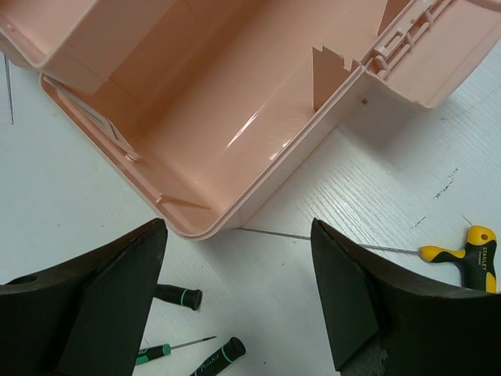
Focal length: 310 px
Operator: From the camera's view, which of right or left makes the statement 'the yellow-and-black T-handled rod at pixel <473, 260> lies to the ___ of the large green-handled screwdriver at pixel <146, 354>' untrue?
Robot: Left.
Operator: To approach the large green-handled screwdriver at pixel <146, 354> from the side away from the yellow-and-black T-handled rod at pixel <473, 260>, do I come in from the right or left, in the camera view?
Robot: Left.
